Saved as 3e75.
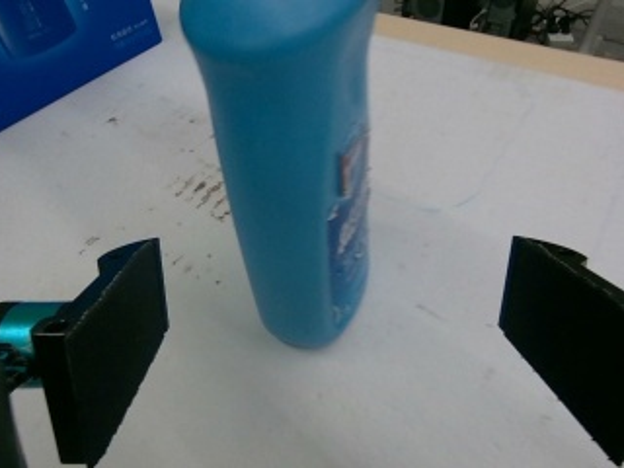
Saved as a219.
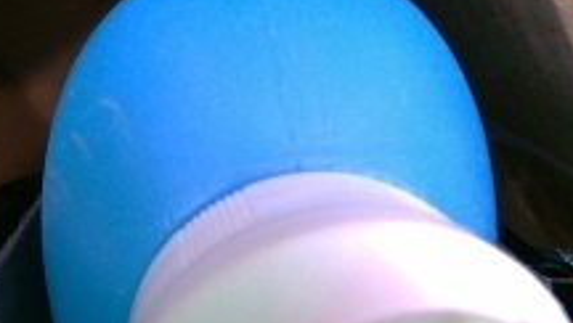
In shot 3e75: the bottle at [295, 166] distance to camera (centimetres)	13.8
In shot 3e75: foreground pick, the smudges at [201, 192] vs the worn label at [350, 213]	worn label
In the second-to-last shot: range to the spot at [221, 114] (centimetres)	13.0
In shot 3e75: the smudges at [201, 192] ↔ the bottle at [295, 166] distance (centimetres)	17.9
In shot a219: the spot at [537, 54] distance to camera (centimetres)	7.4
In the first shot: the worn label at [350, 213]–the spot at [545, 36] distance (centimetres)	227.3
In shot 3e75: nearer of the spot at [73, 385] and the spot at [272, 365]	spot at [73, 385]
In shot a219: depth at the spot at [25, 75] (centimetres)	20.3
